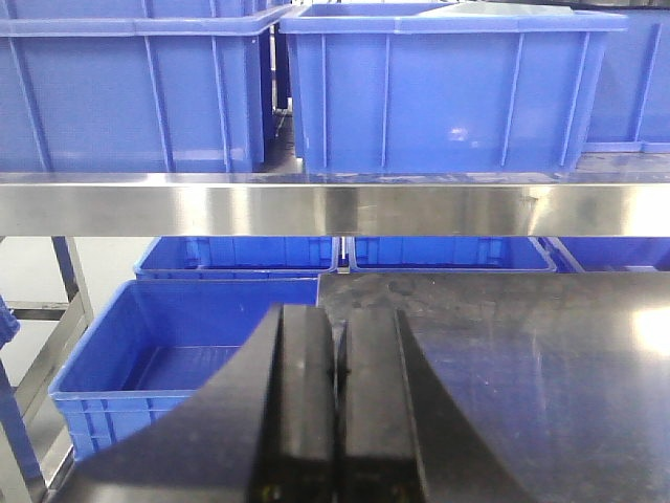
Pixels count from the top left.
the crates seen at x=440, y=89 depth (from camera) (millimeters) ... 539
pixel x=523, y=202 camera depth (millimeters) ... 531
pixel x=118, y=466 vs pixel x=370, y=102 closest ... pixel x=118, y=466
